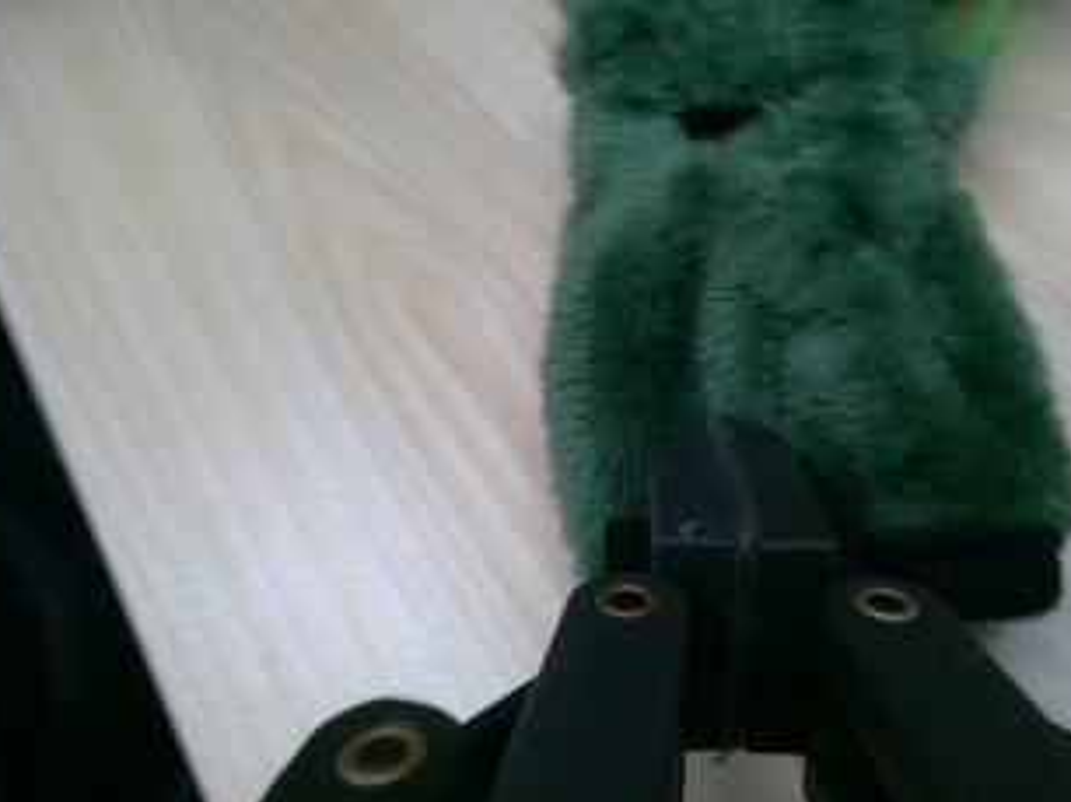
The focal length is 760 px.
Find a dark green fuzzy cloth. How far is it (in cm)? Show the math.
Pixel: (782, 295)
Endpoints: (558, 286), (991, 259)
Apparent size = √((991 - 558)² + (286 - 259)²) = 434 px
Physical size ≈ 5.4 cm
Distance from the camera = focal length · physical size / apparent size = 760 · 5.4 / 434 = 9.5 cm
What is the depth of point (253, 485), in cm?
13.3
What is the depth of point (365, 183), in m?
0.158
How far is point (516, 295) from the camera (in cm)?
14.0
